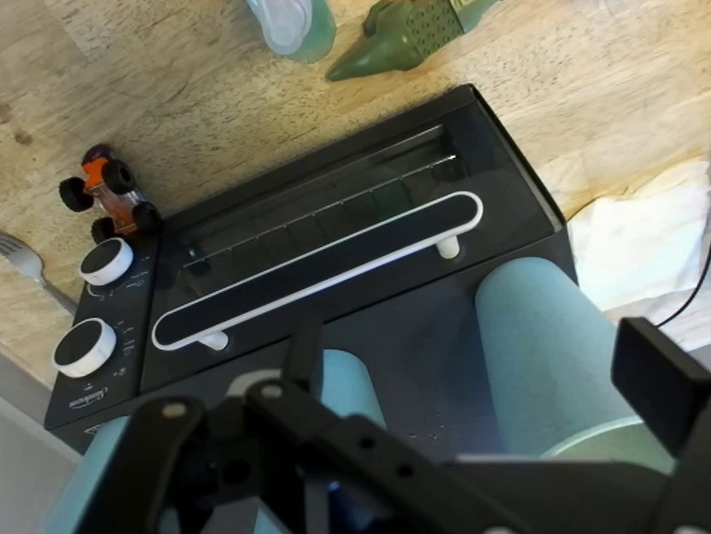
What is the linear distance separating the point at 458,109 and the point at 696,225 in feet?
1.059

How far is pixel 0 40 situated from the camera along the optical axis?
1.345 ft

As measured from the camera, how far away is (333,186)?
427 millimetres

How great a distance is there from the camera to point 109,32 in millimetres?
414

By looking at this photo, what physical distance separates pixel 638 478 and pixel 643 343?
6.0 cm

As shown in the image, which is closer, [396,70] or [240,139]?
[396,70]

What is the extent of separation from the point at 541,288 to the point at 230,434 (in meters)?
0.214

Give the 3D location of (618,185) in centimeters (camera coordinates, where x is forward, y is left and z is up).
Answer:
(52.9, -25.8, 8.1)

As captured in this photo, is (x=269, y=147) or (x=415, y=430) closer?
(x=415, y=430)

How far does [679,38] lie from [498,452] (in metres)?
0.374

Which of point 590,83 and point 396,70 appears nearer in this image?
point 396,70

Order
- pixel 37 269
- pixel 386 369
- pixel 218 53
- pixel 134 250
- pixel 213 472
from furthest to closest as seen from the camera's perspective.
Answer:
pixel 37 269 > pixel 134 250 > pixel 218 53 > pixel 386 369 > pixel 213 472

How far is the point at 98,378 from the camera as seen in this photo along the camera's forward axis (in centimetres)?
37.4

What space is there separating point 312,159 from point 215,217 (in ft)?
0.309

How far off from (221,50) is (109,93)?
97mm

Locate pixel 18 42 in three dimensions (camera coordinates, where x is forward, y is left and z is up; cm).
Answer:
(41.2, 25.0, 16.7)

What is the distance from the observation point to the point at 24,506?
170.8 cm

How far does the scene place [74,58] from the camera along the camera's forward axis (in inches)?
16.65

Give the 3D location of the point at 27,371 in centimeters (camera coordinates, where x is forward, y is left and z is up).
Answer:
(60.9, 36.2, -11.5)

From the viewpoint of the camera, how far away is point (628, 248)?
570 millimetres

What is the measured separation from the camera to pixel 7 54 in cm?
41.6

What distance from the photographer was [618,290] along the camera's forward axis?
1.989 feet

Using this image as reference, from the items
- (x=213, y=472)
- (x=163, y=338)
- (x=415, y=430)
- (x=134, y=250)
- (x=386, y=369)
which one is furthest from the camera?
(x=134, y=250)
